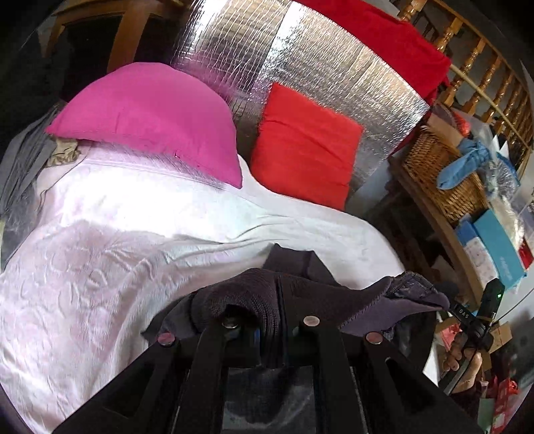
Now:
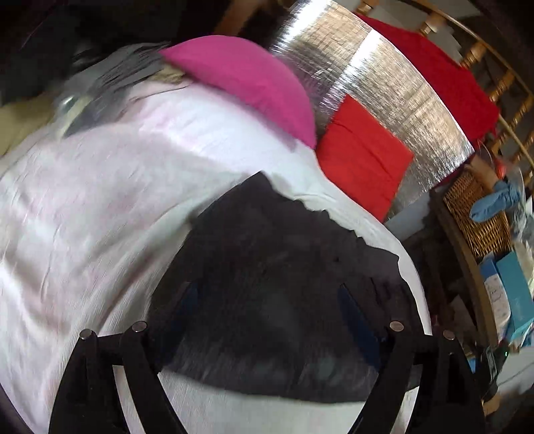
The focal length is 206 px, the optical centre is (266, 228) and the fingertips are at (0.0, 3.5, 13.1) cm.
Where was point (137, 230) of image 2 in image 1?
[104, 363]
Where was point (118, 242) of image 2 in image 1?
[97, 378]
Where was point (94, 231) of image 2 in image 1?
[74, 374]
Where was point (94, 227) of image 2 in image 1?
[72, 369]
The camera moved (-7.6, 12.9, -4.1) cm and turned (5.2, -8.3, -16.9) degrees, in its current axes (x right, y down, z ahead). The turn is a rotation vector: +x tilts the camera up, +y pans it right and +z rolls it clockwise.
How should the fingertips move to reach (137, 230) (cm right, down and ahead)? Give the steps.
In image 1: (104, 363)
Lens distortion: too large to triangulate
Depth ≈ 23.3 cm
Right of the camera ≈ -16.9 cm
Down from the camera ≈ 0.2 cm
From the fingertips = (right, down, depth) − fingertips = (-16.9, 0.2, 23.3) − (0.0, 3.5, 13.1) = (-16.9, -3.3, 10.2) cm
Between the fingers? no
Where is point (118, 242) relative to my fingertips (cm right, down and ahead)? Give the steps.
In image 1: (97, 378)
Lens distortion: too large to triangulate
Depth ≈ 20.9 cm
Right of the camera ≈ -18.5 cm
Down from the camera ≈ 1.8 cm
From the fingertips = (right, down, depth) − fingertips = (-18.5, 1.8, 20.9) − (0.0, 3.5, 13.1) = (-18.5, -1.7, 7.8) cm
Between the fingers? no
